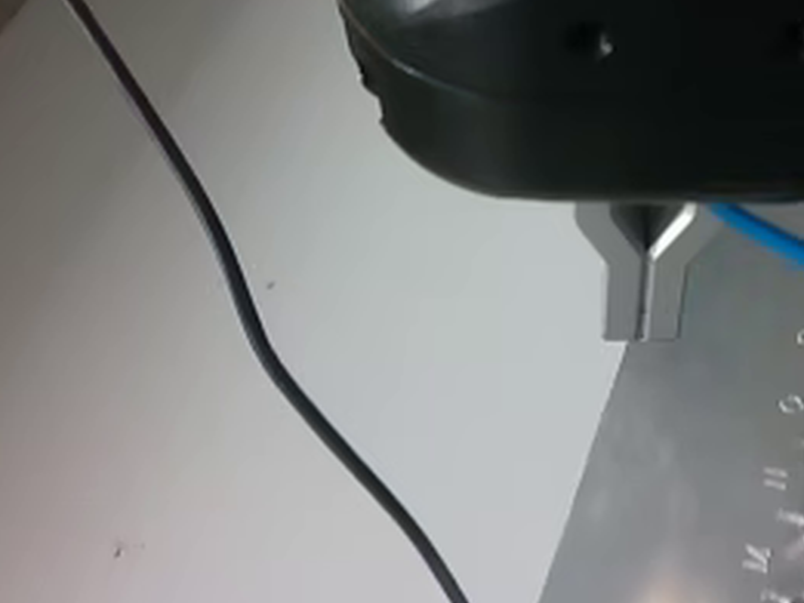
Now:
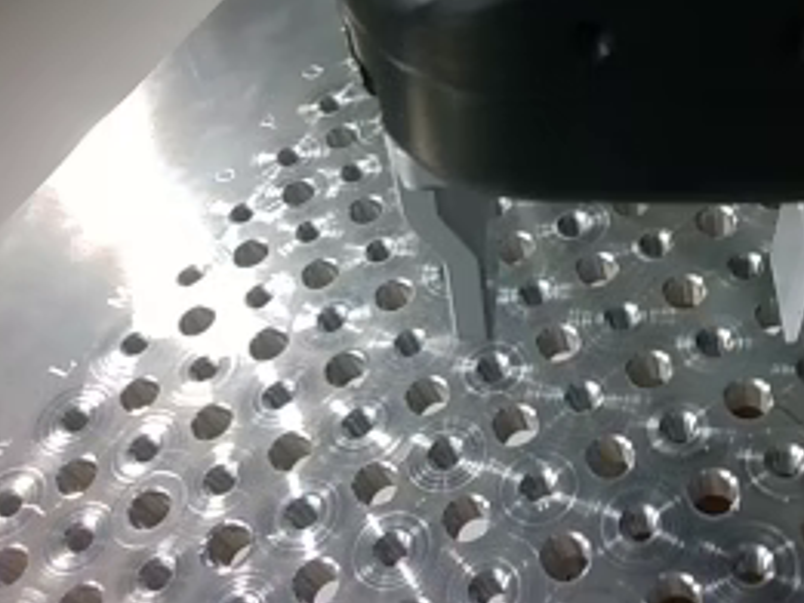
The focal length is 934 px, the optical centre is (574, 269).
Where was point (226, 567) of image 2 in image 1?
out of view
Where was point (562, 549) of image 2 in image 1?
out of view
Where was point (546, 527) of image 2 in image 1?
out of view
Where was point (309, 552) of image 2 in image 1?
out of view
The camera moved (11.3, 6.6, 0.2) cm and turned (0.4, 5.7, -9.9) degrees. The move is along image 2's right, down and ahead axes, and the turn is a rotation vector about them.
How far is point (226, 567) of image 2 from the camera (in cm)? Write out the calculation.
Same point in image 1: out of view, so can't triangulate
Depth ≈ 17.3 cm
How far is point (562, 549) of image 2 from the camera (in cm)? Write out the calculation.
Same point in image 1: out of view, so can't triangulate
Depth ≈ 16.5 cm
